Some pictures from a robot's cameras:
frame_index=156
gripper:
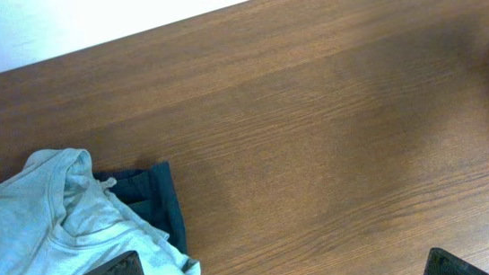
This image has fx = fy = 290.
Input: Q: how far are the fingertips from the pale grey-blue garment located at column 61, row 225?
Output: The fingertips are 319 millimeters from the pale grey-blue garment located at column 61, row 225.
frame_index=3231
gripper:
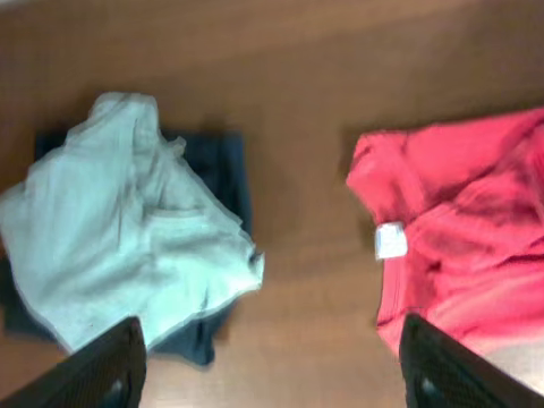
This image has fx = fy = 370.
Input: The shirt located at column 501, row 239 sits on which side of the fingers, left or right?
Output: Confirmed: right.
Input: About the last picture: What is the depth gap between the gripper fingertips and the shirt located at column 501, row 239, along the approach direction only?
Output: That'd be 235 millimeters.
